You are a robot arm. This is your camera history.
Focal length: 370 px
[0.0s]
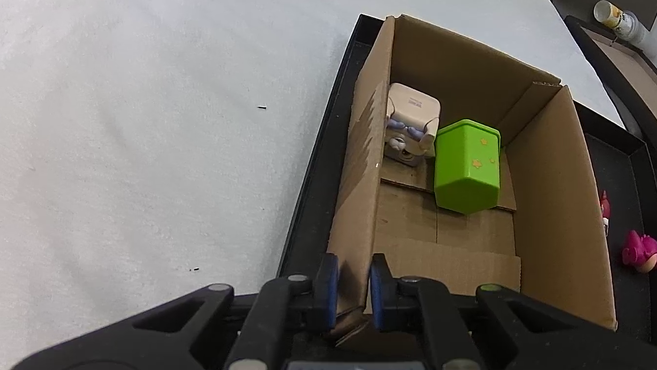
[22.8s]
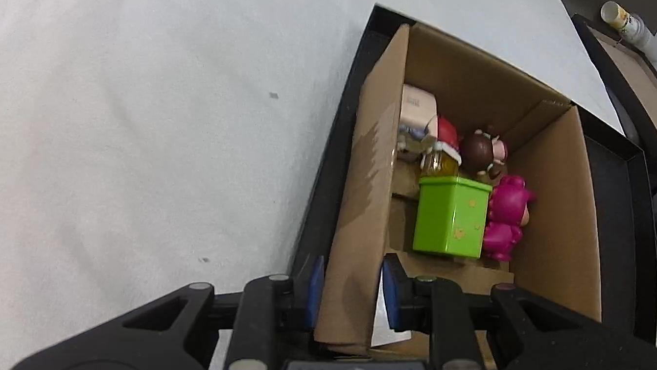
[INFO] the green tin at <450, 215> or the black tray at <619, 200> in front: The green tin.
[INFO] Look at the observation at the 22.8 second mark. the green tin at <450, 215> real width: 4.6 cm.
